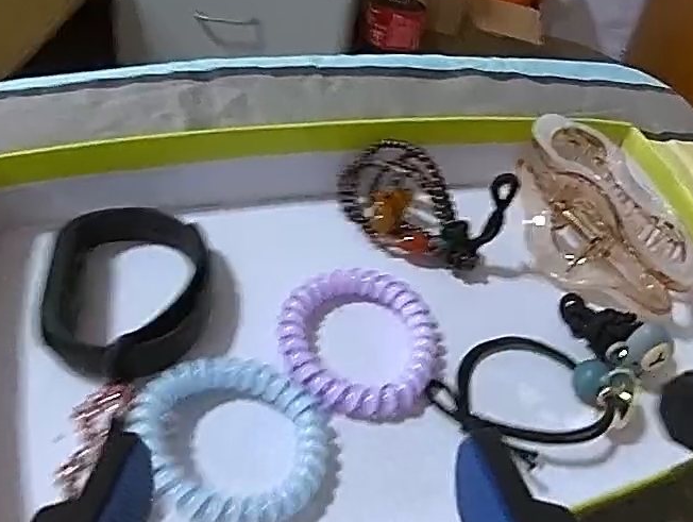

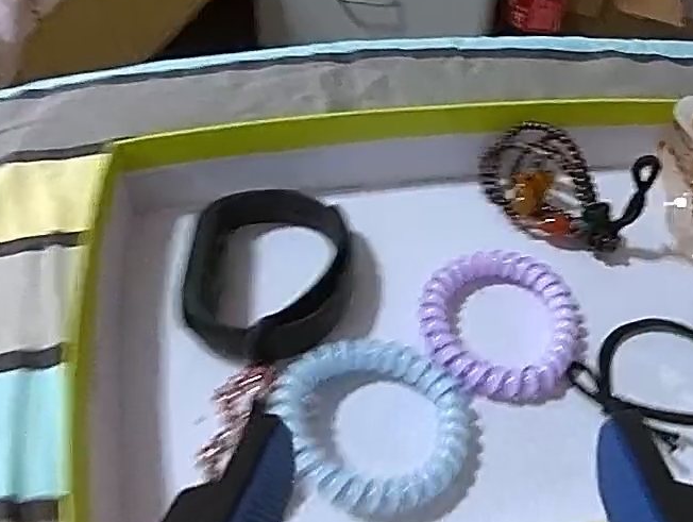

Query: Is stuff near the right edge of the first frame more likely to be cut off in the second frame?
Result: yes
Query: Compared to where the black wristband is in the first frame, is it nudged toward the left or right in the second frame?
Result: right
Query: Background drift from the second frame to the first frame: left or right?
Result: left
